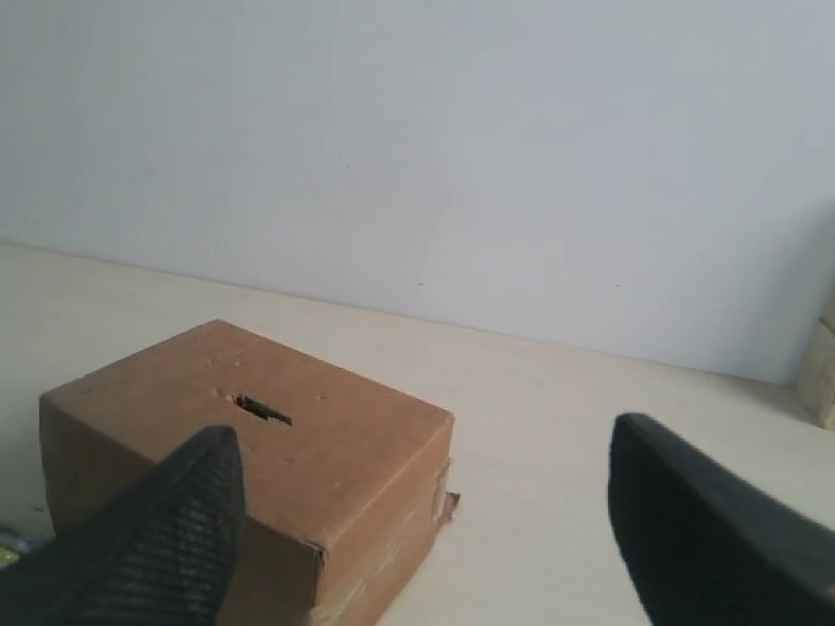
The box at [346, 455], relative to the gripper: left side or right side?
[A] right
[B] left
B
How much more must the gripper move forward for its fingers to be level with the box at [346, 455]?
[A] 29.6 centimetres
[B] 18.5 centimetres
B
